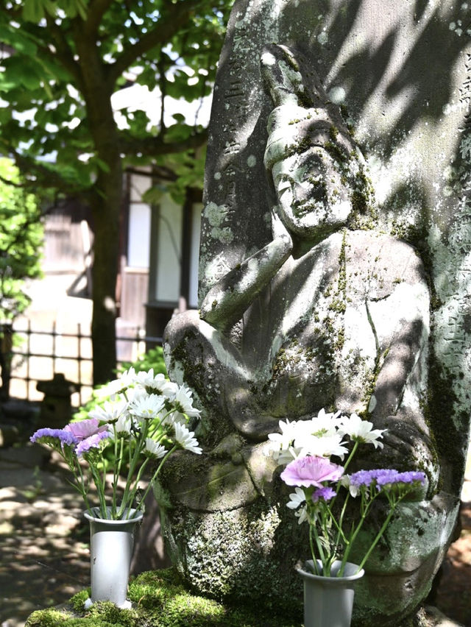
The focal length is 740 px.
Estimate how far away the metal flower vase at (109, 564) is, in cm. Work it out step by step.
Endpoints: (124, 512), (120, 607)
Actual size ≈ 29.1 cm
Size in the image = √((124 - 120)² + (607 - 512)²) = 95 px
Depth = focal length × actual size / size in the image = 740 × 29.1 / 95 = 226.7 cm
